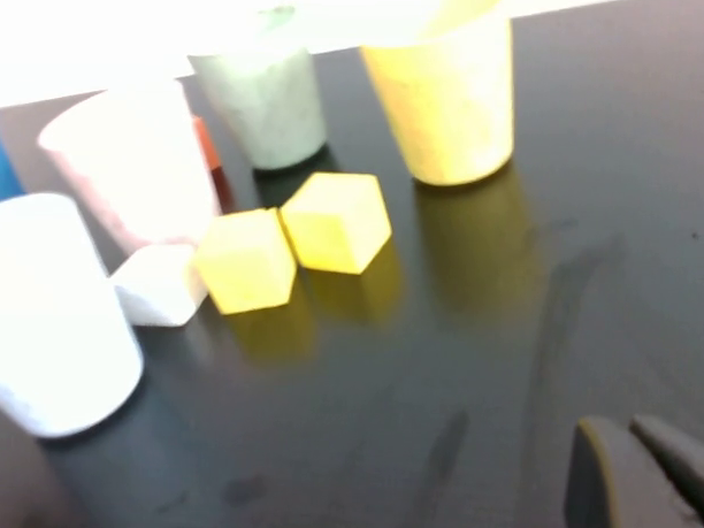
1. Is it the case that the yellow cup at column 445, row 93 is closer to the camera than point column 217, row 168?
yes
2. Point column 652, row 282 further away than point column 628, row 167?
no
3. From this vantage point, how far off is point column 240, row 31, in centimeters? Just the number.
45.0
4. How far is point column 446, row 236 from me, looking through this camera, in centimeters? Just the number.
34.9
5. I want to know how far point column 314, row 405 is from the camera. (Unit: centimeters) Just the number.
27.7
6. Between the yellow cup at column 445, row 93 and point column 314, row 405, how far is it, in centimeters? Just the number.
16.9
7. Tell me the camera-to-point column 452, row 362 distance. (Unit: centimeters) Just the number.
27.7
